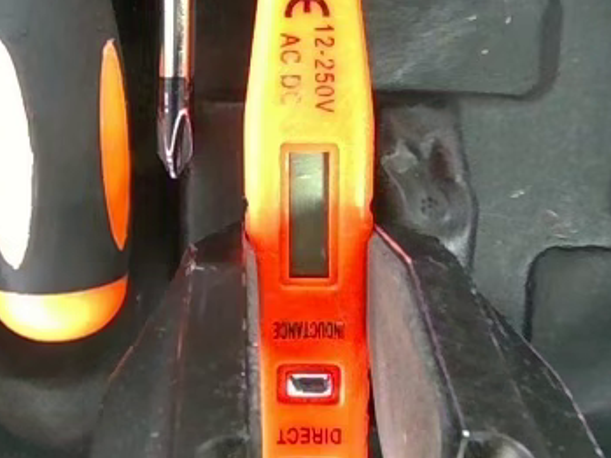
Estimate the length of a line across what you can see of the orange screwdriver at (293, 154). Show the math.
Physical span: about 1.7 cm
Edges: (244, 154), (375, 154)
Apparent span = 375 - 244 = 131 px
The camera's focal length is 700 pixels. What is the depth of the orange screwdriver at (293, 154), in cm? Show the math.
Depth = focal length * physical span / apparent span = 700 * 1.7 / 131 = 9.1 cm
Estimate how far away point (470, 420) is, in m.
0.06
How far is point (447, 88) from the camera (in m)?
0.11
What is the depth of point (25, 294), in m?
0.10
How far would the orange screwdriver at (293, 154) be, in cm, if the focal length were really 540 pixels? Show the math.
Depth = focal length * physical span / apparent span = 540 * 1.7 / 131 = 7.0 cm
